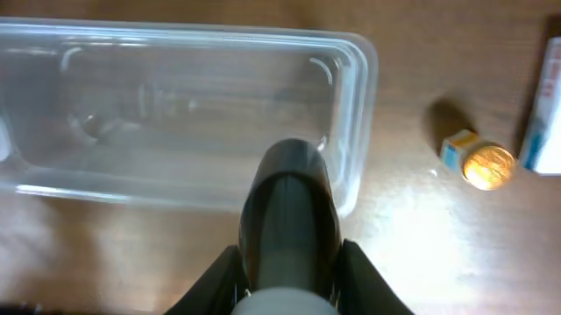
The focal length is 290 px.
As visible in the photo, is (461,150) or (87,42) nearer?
(461,150)

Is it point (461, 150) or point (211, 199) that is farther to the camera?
point (211, 199)

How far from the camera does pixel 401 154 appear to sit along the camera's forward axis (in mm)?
303

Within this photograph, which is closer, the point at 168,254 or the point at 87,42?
the point at 87,42

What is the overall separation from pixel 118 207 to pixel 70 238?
0.092 m

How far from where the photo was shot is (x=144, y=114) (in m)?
0.312

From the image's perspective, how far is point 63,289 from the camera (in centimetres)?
40.6

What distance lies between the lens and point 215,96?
30.0 centimetres

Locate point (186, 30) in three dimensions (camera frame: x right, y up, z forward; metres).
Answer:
(-0.091, 0.126, 0.281)

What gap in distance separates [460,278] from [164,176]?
38.1 cm

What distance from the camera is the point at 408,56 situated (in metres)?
0.272

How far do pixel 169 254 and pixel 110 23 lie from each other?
27.8 cm

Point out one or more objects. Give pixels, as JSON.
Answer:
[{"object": "dark cylinder", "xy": [289, 192]}]

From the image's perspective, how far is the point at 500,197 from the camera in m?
0.310

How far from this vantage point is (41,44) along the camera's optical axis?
297mm

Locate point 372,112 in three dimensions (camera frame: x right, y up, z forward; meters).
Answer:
(0.097, 0.045, 0.292)

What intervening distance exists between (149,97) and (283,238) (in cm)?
28.0

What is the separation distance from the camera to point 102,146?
1.079 feet
